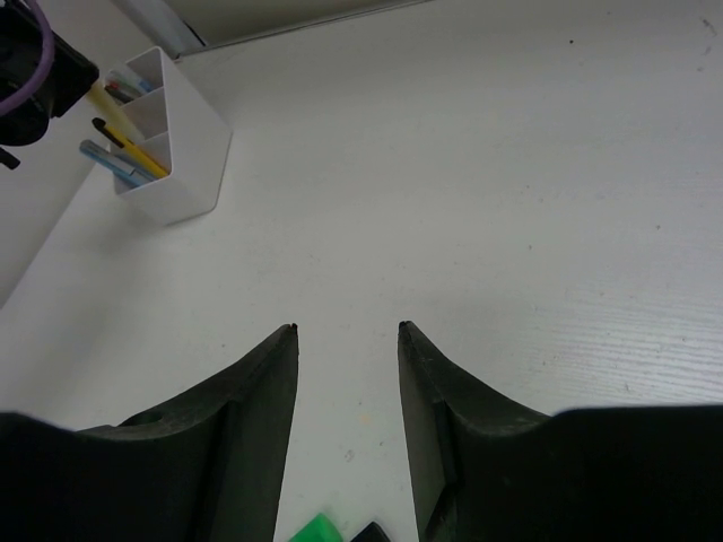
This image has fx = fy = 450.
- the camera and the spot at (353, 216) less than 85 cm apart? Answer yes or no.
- Yes
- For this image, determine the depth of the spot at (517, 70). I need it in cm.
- The spot at (517, 70) sits about 44.2 cm away.
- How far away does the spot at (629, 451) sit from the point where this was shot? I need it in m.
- About 0.032 m.
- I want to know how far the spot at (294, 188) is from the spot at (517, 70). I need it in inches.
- It's about 10.3 in.
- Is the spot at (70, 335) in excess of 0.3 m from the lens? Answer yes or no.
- Yes
